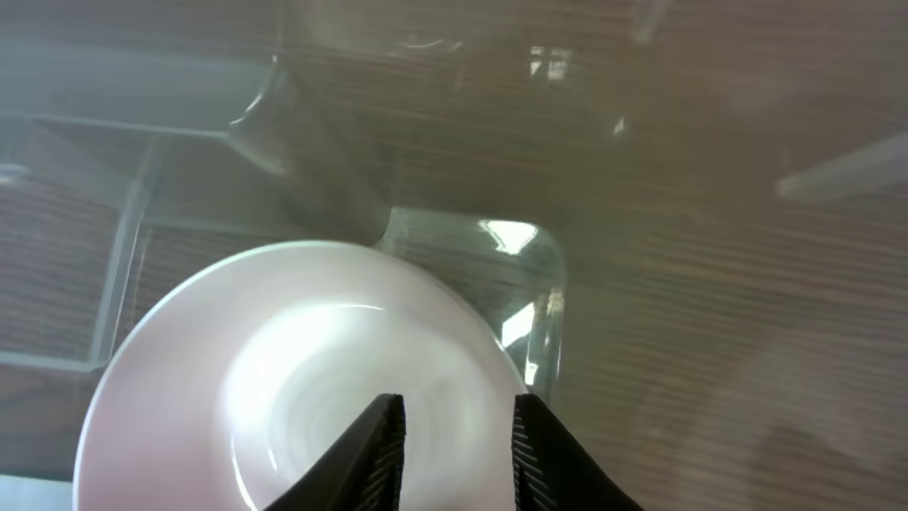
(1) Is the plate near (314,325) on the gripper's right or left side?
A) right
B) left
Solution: B
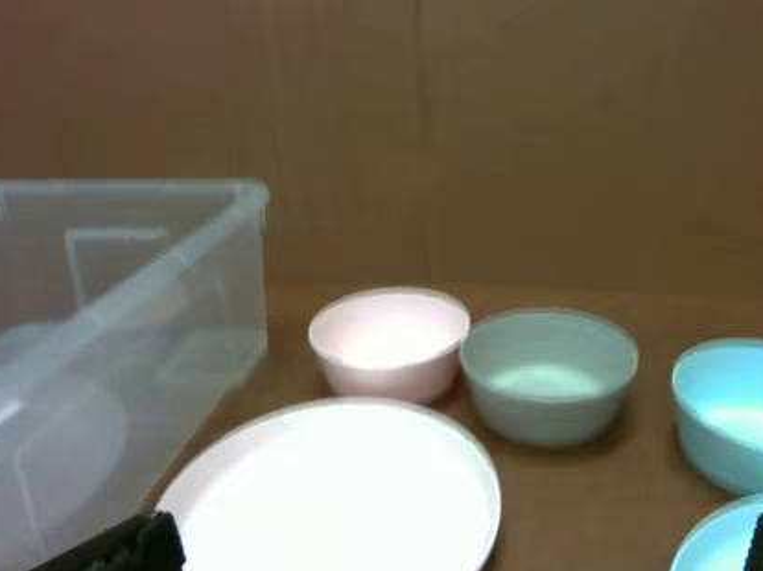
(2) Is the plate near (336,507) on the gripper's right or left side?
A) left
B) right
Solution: A
